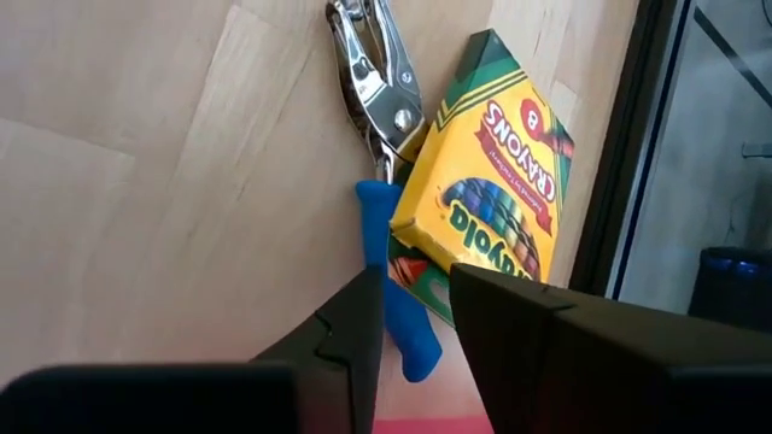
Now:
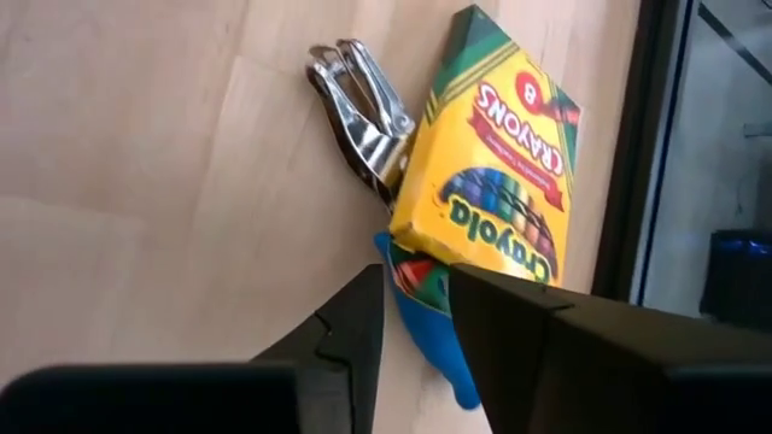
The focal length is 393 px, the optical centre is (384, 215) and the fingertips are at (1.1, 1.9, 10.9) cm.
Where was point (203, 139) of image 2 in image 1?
[193, 81]
